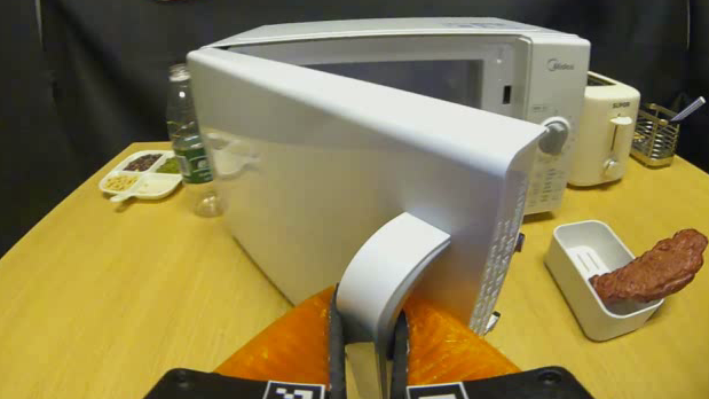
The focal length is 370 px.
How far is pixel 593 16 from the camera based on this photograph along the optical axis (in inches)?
24.78

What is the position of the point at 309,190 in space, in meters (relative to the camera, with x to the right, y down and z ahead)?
(-0.022, -0.004, 0.182)

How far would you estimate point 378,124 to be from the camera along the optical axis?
124 mm

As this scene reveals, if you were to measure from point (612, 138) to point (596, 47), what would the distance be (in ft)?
1.540

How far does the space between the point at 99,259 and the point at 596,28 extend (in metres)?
1.075

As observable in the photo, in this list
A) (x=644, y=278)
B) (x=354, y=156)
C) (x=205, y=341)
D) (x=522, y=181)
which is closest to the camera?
(x=522, y=181)

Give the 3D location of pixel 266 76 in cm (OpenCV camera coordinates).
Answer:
(-4.8, -7.3, 18.1)

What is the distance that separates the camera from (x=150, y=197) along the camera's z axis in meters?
0.480

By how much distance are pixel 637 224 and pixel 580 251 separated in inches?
4.95

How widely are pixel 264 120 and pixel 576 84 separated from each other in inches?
12.04

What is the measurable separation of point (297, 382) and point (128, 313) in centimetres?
30.6

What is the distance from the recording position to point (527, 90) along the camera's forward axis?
0.309 meters

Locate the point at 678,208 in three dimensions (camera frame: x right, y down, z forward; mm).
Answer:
(461, 45, 377)

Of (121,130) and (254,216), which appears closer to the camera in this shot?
(254,216)

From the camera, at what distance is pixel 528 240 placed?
1.233 ft

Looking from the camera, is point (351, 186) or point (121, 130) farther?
point (121, 130)

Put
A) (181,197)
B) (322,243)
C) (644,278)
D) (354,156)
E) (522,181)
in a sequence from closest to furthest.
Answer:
(522,181)
(354,156)
(322,243)
(644,278)
(181,197)

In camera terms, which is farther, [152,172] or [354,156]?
[152,172]

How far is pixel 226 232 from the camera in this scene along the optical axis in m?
0.429

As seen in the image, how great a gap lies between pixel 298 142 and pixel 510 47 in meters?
0.260

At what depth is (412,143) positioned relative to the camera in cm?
11.5

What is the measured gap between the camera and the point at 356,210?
0.155 m

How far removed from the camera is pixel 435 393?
0.074 meters
